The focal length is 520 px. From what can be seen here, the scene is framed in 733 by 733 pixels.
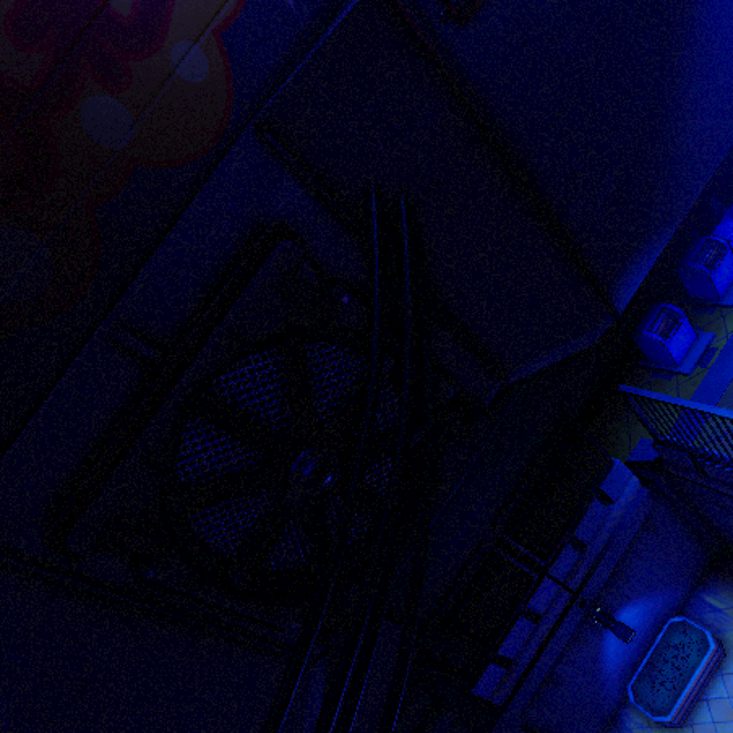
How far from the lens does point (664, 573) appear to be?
1085 centimetres

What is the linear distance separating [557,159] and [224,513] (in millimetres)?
6199

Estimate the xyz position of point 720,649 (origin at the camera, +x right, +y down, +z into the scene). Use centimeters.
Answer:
(765, 610, 1026)

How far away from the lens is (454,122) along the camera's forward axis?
6.27 m

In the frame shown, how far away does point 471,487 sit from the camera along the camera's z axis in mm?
10510

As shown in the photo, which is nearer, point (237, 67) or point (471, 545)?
point (237, 67)

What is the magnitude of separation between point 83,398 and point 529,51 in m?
6.51

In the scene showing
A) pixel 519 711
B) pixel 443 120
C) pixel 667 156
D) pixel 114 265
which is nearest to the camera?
pixel 443 120

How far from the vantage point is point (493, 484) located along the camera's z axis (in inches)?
425

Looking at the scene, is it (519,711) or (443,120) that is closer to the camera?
(443,120)

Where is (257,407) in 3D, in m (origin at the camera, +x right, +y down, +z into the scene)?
(-1.35, 0.55, 6.54)

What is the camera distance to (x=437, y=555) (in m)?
10.4

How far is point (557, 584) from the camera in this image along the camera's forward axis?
9.23 meters

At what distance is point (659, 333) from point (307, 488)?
8.01 meters

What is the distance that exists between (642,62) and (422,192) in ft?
11.4

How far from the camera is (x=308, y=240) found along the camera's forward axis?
7.03m

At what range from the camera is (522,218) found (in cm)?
698

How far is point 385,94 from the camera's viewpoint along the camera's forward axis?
6.14 meters

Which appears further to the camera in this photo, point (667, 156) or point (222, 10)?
point (667, 156)

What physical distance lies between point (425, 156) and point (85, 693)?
24.7 ft

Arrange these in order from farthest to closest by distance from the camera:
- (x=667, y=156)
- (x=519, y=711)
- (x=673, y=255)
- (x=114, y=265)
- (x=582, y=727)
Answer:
(x=673, y=255) > (x=582, y=727) > (x=519, y=711) > (x=667, y=156) > (x=114, y=265)

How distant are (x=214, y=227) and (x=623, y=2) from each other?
5772mm

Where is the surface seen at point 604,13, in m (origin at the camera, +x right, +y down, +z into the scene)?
(2.93, -4.26, 6.77)
